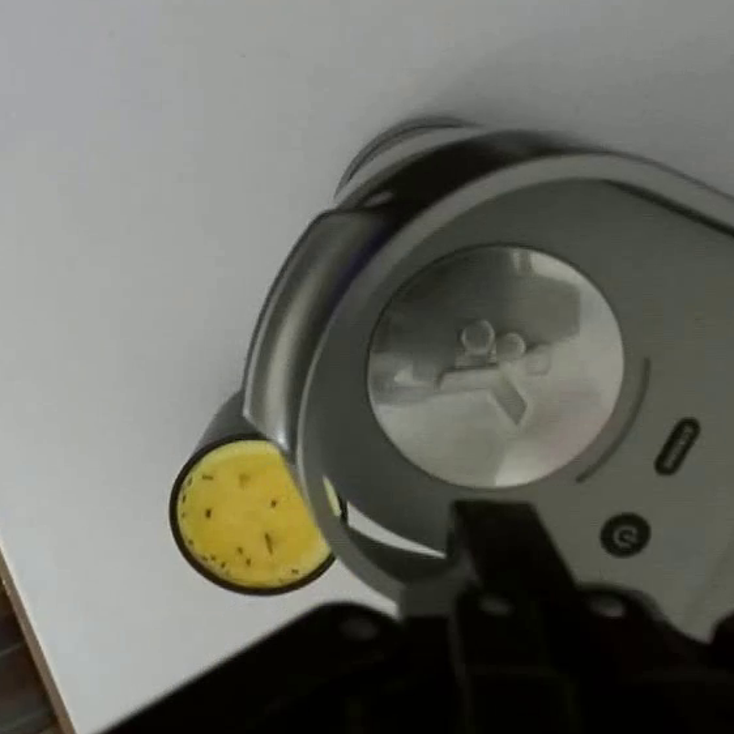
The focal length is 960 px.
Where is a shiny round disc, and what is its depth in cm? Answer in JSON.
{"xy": [500, 345], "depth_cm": 22.5}
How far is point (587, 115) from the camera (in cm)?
49.8
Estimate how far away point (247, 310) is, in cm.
54.5
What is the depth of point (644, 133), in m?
0.500
